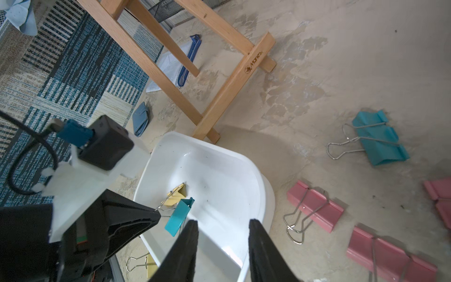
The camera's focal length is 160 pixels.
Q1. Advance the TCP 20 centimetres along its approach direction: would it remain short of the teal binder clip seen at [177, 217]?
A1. no

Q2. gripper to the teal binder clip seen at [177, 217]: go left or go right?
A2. Left, judging by the image.

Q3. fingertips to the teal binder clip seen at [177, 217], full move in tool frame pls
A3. Move 6.8 centimetres to the left, 11.4 centimetres down and 9.9 centimetres forward.

